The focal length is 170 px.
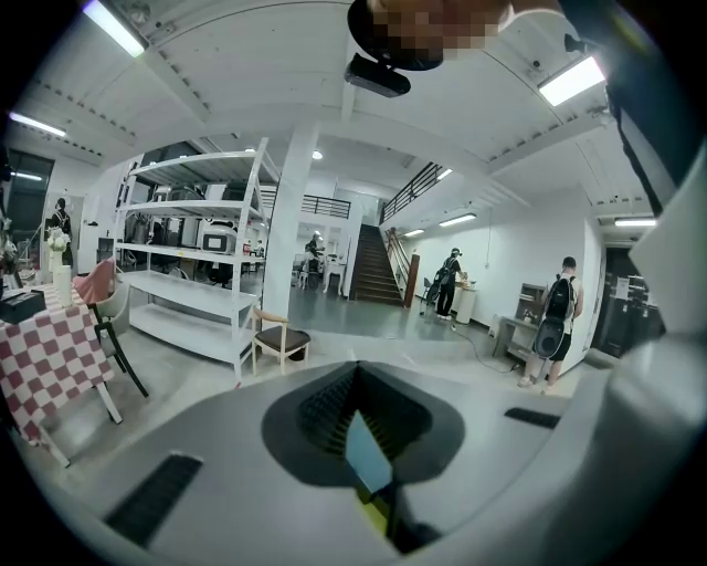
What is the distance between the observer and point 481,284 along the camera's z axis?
2.730 metres

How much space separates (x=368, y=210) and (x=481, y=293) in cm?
361.9

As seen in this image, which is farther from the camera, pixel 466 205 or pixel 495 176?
pixel 466 205

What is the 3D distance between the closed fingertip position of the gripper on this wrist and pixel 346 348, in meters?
1.836

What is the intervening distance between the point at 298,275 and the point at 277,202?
2480 millimetres

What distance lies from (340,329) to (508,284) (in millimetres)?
2775

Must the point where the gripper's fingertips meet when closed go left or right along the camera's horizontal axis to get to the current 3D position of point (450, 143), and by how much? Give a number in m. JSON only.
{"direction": "right", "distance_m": 1.291}

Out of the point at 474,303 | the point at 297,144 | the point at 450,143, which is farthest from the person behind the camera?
the point at 474,303

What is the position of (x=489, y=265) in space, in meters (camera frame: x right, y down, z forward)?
(2.482, -0.290, 2.549)

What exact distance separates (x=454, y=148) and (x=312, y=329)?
2.992 meters

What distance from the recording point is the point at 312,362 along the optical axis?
1.640m

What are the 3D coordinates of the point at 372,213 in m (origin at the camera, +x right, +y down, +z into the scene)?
(0.545, -2.004, 4.687)

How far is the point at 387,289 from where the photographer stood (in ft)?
12.748

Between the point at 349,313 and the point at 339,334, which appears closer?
the point at 339,334

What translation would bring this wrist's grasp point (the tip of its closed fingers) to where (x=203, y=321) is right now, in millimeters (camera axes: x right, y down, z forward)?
(-1253, 274, 971)

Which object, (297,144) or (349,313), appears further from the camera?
(349,313)

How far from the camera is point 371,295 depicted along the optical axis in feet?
12.124

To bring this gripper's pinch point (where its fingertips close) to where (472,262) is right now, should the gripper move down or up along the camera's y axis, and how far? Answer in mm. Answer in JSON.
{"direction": "up", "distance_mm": 441}

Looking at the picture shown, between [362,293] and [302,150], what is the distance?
291.1cm

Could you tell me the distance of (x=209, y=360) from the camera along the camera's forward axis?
3.764ft

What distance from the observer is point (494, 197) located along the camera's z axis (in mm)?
2316

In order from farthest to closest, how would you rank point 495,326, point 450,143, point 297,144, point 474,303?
point 474,303, point 495,326, point 450,143, point 297,144

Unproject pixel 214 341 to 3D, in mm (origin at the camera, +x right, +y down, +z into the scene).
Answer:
(-1181, 504, 1122)

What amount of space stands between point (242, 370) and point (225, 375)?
0.147 metres

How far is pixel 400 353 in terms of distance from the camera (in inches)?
73.83

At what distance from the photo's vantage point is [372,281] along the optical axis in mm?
3884

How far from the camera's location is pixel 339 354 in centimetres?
180.7
